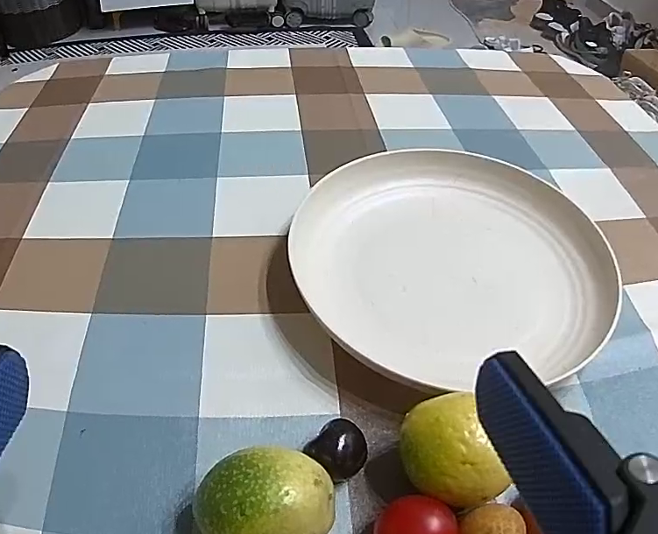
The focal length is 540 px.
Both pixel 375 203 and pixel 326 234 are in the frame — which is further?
pixel 375 203

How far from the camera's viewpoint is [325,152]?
1.355ft

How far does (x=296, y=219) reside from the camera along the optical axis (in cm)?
30.9

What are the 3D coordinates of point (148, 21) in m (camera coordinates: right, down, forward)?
(-0.655, -0.905, 1.767)

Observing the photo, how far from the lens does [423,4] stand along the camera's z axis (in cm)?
209.3

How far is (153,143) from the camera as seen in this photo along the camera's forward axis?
411mm

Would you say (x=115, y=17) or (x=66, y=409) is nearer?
(x=66, y=409)

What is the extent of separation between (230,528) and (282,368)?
0.107 meters

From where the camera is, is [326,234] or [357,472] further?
[326,234]

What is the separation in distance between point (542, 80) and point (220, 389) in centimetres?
48.6

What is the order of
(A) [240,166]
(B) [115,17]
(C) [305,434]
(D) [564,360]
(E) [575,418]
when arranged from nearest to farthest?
(E) [575,418] → (C) [305,434] → (D) [564,360] → (A) [240,166] → (B) [115,17]

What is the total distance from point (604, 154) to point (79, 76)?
529mm

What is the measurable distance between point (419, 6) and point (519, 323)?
2121mm

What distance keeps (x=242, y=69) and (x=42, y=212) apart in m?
0.269

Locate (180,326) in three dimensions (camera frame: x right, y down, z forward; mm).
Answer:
(-79, 33, 283)

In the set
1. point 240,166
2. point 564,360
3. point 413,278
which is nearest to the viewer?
point 564,360

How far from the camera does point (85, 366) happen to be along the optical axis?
256 mm

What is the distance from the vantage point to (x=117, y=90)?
47.6cm

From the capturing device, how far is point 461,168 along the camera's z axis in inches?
14.54

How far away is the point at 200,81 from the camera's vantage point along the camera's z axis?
493mm

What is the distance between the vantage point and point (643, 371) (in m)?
0.272

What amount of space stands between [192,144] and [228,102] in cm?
7.7

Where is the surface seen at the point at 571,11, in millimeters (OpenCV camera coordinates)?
(1039, -995, 1884)
